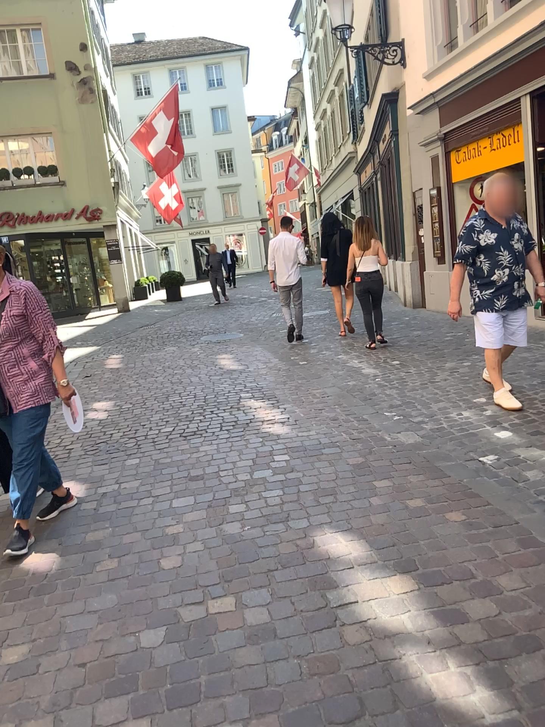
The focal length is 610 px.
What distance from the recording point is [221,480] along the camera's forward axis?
140 inches

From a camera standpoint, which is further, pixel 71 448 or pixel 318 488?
pixel 71 448

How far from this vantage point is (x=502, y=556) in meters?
2.43

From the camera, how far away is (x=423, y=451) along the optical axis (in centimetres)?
375

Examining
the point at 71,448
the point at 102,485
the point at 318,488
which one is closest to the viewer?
the point at 318,488

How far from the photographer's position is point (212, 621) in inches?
86.0

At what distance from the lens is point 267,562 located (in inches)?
101

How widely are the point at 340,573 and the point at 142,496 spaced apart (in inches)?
56.3

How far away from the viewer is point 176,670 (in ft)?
6.37

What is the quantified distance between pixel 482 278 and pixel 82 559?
3.21m

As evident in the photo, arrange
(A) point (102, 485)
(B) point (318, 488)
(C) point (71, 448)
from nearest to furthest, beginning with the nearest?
(B) point (318, 488), (A) point (102, 485), (C) point (71, 448)

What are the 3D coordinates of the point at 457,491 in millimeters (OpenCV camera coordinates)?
(942, 667, 3111)

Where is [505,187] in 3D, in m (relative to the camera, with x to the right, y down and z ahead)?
(1.64, -1.23, 4.29)

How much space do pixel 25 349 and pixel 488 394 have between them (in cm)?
351

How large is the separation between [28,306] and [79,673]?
173cm

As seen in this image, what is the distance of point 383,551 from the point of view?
2564 millimetres

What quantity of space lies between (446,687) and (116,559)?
1.55 metres

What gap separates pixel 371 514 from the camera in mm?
2930

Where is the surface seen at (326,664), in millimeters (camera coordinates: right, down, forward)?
(166, 951, 1901)

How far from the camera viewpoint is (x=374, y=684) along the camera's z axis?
180 centimetres

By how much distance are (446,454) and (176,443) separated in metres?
1.87
